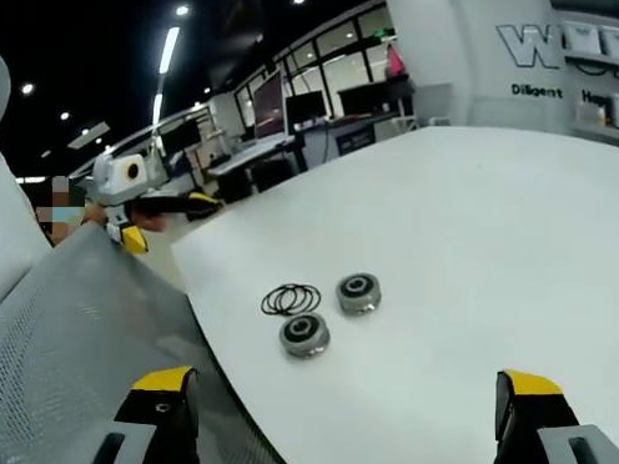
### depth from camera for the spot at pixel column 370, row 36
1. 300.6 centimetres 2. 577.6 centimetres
1. 300.6 centimetres

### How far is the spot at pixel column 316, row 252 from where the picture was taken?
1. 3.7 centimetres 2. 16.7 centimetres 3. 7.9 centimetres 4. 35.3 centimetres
4. 35.3 centimetres

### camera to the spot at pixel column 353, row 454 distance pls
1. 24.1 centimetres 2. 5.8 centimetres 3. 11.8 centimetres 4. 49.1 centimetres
3. 11.8 centimetres

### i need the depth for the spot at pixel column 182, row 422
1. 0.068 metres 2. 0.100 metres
1. 0.068 metres

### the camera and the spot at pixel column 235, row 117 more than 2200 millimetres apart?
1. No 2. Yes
2. Yes

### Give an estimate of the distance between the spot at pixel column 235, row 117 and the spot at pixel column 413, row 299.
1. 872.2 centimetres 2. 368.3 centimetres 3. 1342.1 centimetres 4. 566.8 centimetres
4. 566.8 centimetres

